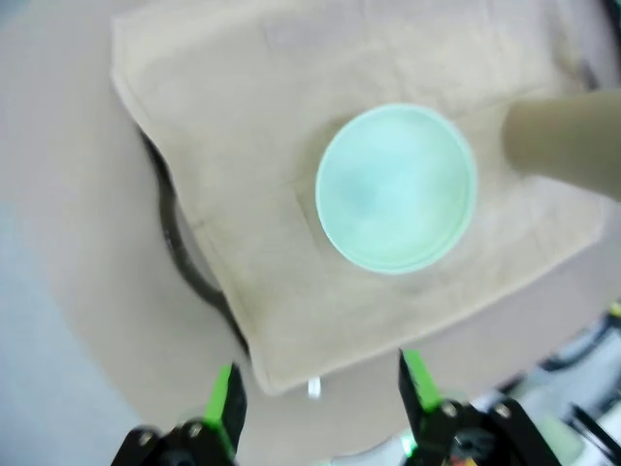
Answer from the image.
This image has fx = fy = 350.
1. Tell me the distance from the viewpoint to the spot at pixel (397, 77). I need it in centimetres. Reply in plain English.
The spot at pixel (397, 77) appears at a camera distance of 25.5 cm.
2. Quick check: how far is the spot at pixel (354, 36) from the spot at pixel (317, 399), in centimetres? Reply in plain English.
The direct distance between the spot at pixel (354, 36) and the spot at pixel (317, 399) works out to 33.6 cm.
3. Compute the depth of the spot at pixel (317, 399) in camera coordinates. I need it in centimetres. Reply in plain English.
The camera sees the spot at pixel (317, 399) at a depth of 33.5 cm.
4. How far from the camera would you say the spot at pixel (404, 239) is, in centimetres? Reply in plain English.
From where the picture was taken, the spot at pixel (404, 239) is about 27.3 cm away.
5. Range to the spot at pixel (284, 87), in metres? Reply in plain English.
From the lens, the spot at pixel (284, 87) is about 0.247 m away.
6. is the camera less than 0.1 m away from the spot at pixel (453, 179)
No.
